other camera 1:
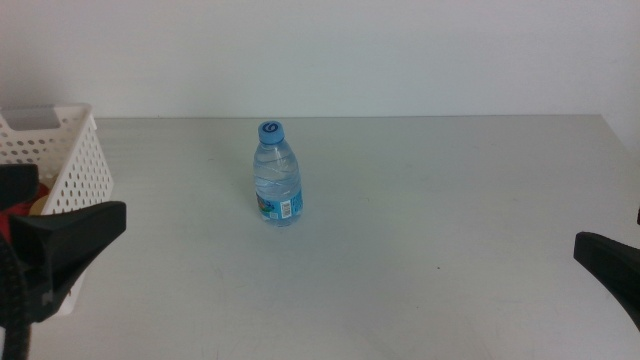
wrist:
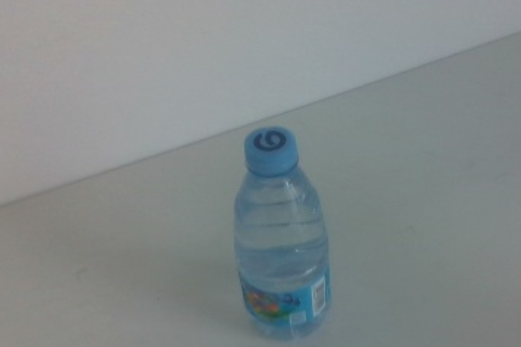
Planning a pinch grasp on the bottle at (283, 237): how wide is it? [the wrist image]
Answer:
The breadth of the bottle at (283, 237) is about 0.059 m.
